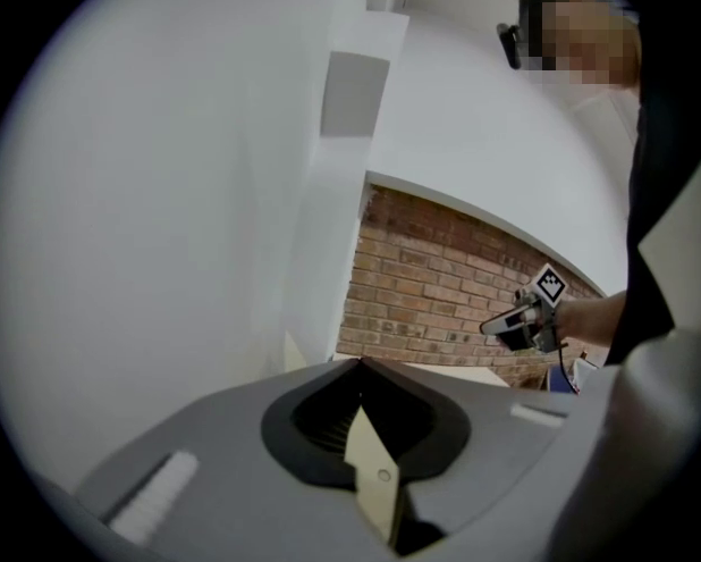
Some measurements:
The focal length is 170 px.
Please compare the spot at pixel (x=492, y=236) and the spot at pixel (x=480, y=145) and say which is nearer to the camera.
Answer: spot at pixel (x=480, y=145)
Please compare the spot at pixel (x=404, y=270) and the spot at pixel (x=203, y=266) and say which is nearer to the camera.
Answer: spot at pixel (x=203, y=266)
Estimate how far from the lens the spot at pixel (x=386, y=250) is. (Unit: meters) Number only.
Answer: 0.638
